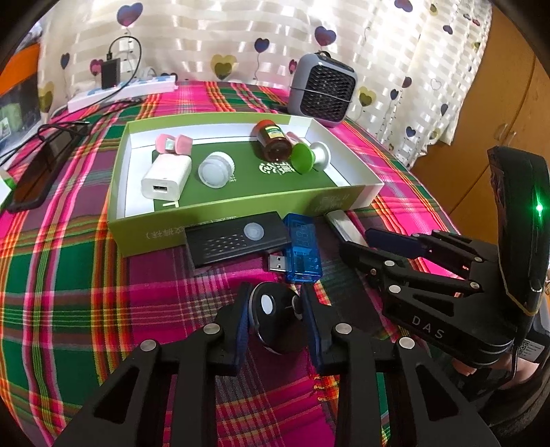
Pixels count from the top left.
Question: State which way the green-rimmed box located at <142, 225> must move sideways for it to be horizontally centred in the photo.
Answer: Right.

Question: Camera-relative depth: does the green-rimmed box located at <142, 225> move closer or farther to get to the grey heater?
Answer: Farther.

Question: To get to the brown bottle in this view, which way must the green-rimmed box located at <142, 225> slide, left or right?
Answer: Right.

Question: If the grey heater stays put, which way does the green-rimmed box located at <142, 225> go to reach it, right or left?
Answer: Right.

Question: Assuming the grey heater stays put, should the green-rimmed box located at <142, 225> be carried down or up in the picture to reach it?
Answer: Up.

